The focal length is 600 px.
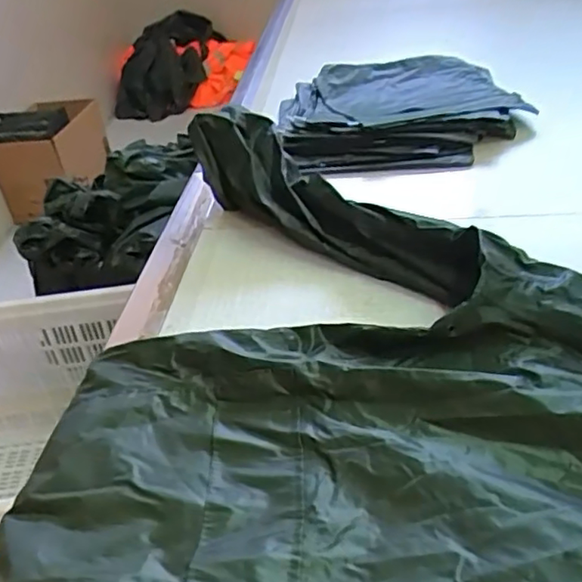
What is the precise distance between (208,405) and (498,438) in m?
0.215

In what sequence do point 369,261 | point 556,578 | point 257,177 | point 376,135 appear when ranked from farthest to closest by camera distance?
1. point 376,135
2. point 257,177
3. point 369,261
4. point 556,578

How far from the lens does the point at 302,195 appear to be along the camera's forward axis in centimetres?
68.0

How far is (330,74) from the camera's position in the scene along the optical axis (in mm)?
1068

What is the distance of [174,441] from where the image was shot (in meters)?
0.450

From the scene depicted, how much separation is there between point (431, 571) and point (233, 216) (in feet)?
1.604

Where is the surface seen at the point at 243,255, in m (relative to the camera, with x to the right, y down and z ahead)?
(-0.052, -0.039, 0.666)

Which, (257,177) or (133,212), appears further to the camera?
(133,212)

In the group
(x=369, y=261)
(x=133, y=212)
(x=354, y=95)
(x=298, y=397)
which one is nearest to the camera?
(x=298, y=397)

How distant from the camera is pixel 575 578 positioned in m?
0.321

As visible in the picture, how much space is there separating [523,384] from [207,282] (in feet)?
1.071

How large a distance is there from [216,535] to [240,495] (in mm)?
33

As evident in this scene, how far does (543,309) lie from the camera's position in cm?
46.3

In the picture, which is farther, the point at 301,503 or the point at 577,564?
the point at 301,503

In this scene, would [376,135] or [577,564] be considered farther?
[376,135]

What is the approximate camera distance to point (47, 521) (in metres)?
0.404

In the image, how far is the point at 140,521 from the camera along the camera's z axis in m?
0.396

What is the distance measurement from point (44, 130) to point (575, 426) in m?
2.271

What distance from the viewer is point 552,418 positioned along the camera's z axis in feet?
1.321

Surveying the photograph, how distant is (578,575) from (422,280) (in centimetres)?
30.6

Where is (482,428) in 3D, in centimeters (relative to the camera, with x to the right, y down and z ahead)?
(13.3, 9.5, 41.9)

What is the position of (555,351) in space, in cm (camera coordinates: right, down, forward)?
(20.0, 4.5, 45.5)

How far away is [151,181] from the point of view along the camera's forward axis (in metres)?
1.530
